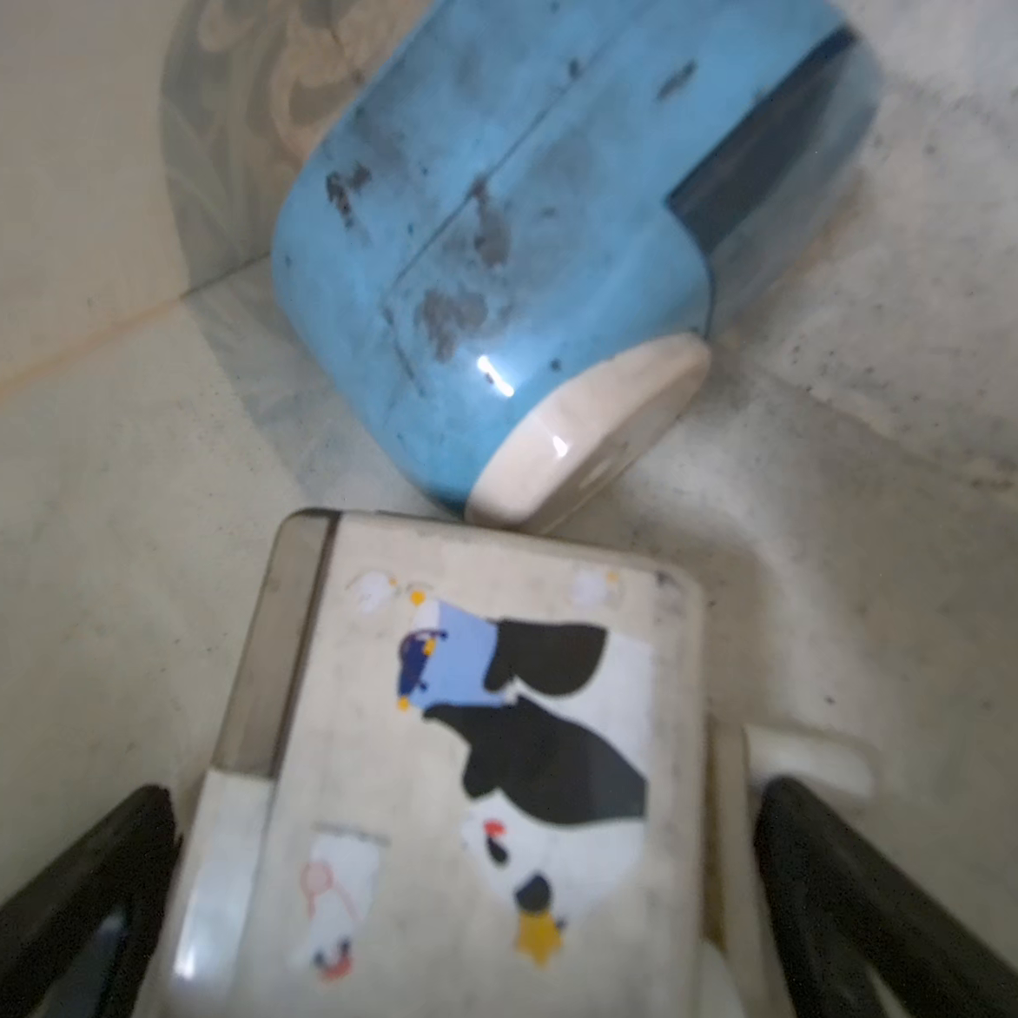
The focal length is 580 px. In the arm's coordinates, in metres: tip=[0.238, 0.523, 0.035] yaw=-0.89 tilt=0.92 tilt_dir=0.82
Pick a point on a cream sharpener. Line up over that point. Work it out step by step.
Cream sharpener: at (456, 723)
Going straight down, the gripper lands at: (460, 831)
Offset right in the image ≈ 0.004 m
Offset up in the image ≈ 0.013 m
Image right, in the arm's axes = (cos(yaw), sin(yaw)) = (cos(-0.89), sin(-0.89)) = (0.629, -0.777)
Image up, in the arm's axes = (-sin(yaw), cos(yaw)) = (0.777, 0.629)
Move = offset right × image right + offset up × image up = 0.004 × (0.629, -0.777) + 0.013 × (0.777, 0.629) = (0.013, 0.005) m
New position = tip + move = (0.238, 0.523) + (0.013, 0.005) = (0.251, 0.528) m
Length of the move = √(0.013² + 0.005²) = 0.014 m
Lined up before the move (within 0.02 m)? 0.014 < 0.02, so yes
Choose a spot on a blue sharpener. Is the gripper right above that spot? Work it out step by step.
Blue sharpener: at (499, 245)
Going straight down, the gripper lands at: (460, 831)
Offset right in the image ≈ 0.013 m
Offset up in the image ≈ 0.067 m
Image right, in the arm's axes = (cos(yaw), sin(yaw)) = (cos(-0.89), sin(-0.89)) = (0.629, -0.777)
Image up, in the arm's axes = (-sin(yaw), cos(yaw)) = (0.777, 0.629)
Move = offset right × image right + offset up × image up = 0.013 × (0.629, -0.777) + 0.067 × (0.777, 0.629) = (0.060, 0.032) m
New position = tip + move = (0.238, 0.523) + (0.060, 0.032) = (0.298, 0.555) m
Length of the move = √(0.060² + 0.032²) = 0.068 m
Lined up (within 0.02 m)? 0.068 ≥ 0.02, so no
